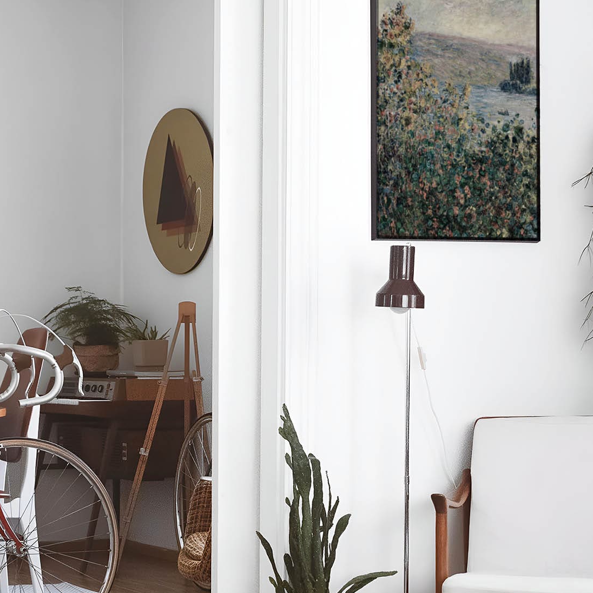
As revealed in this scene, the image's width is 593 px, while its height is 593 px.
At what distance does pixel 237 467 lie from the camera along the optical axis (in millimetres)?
3576

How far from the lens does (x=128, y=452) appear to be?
19.9ft

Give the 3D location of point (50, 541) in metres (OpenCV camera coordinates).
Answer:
(-1.27, 1.26, 6.69)

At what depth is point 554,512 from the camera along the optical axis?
3552mm

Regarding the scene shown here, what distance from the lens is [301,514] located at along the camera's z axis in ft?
11.1

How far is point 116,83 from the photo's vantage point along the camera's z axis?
23.2ft

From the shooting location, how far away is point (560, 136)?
3.97 metres

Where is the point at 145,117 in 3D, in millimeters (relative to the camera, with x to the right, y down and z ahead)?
(-785, -934, 6819)

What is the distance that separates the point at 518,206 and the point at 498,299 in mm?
283

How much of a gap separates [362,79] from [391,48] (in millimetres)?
127

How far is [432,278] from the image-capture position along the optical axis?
3752mm

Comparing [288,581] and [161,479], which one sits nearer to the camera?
[288,581]

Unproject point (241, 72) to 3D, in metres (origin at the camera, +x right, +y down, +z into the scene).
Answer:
(-0.15, -0.62, 3.62)

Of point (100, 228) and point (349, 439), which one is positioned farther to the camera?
point (100, 228)

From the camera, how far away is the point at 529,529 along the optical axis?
3.54m

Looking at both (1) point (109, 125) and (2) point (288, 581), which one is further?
(1) point (109, 125)

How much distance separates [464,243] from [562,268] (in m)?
0.36

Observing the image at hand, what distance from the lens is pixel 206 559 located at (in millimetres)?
3893

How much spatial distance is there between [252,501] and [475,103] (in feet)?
4.33

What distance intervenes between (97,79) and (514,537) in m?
4.28

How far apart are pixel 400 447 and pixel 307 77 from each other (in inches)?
41.7
